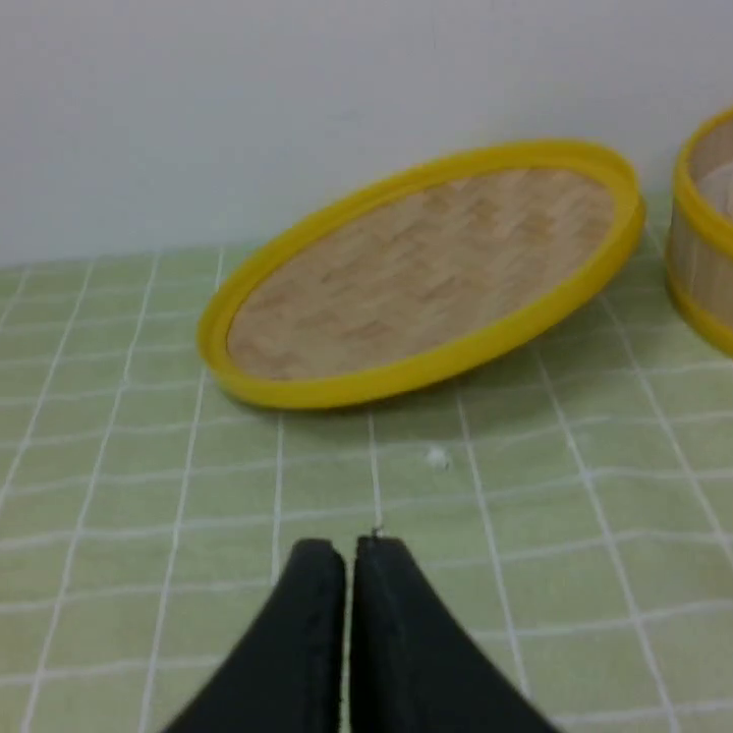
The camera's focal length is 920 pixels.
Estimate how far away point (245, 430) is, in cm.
49.2
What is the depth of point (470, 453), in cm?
45.2
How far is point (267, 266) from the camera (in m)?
0.611
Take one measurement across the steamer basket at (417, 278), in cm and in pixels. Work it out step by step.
Actual span ≈ 24.8 cm
Opposite edges: (209, 368), (635, 185)
Apparent span = √((635 − 209)² + (368 − 185)²) = 464 px
